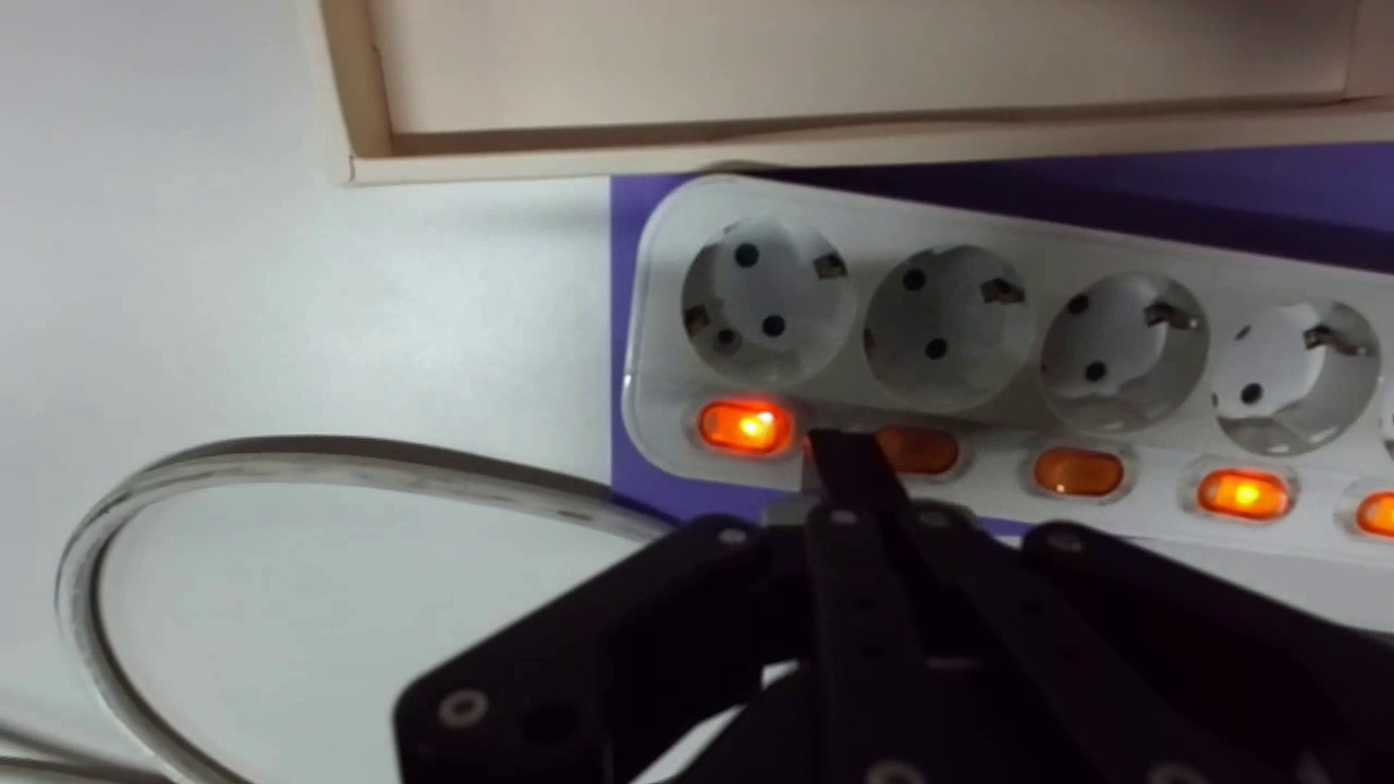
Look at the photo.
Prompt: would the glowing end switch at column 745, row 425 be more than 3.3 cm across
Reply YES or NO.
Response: NO

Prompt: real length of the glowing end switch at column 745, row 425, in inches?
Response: Best guess, 0.9 in.

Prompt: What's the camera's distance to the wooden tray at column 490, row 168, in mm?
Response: Roughly 195 mm from the viewpoint.

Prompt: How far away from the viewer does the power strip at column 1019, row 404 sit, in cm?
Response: The power strip at column 1019, row 404 sits about 19.1 cm away.

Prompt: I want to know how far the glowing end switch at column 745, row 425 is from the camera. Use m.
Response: The camera is 0.194 m from the glowing end switch at column 745, row 425.

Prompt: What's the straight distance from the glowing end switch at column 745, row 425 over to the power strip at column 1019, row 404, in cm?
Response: Approximately 6.6 cm.

